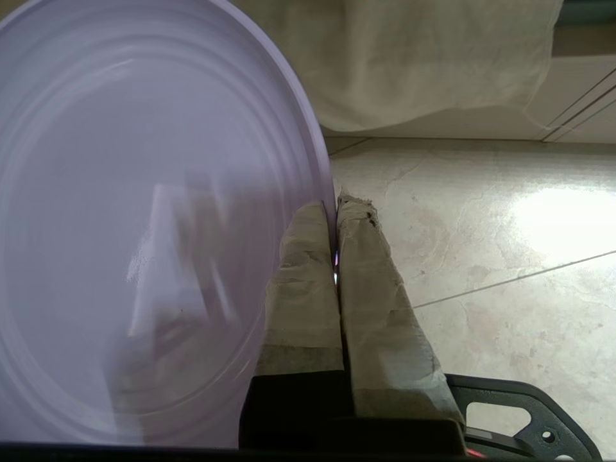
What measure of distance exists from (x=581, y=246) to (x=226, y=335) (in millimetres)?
690

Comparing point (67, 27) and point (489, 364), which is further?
point (489, 364)

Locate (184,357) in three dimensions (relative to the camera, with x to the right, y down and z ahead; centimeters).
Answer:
(-5.2, 5.3, 17.3)

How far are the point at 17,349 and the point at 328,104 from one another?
1.117ft

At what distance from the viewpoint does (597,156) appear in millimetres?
659

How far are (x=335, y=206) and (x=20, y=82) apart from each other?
0.478ft

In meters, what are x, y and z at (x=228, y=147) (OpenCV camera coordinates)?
(-0.031, -0.032, 0.160)

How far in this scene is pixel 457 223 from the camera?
0.73 m

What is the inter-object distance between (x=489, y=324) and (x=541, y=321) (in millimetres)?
81

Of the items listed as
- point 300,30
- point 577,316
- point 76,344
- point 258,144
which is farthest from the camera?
point 577,316

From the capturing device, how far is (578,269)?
0.67 meters

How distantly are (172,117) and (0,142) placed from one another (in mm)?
81

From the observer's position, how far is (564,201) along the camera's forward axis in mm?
677

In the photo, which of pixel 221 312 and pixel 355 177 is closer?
pixel 221 312

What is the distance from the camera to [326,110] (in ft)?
1.43

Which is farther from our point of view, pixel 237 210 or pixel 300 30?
pixel 300 30

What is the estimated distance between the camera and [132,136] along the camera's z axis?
0.569ft

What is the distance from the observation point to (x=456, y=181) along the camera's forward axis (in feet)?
2.40

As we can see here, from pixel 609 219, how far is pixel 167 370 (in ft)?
2.37

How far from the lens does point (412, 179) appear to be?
29.81 inches

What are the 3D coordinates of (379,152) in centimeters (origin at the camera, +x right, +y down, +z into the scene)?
(13.3, -14.6, 77.8)

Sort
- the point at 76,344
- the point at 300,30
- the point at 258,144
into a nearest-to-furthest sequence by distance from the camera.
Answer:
the point at 258,144
the point at 76,344
the point at 300,30

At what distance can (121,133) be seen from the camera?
0.17 metres
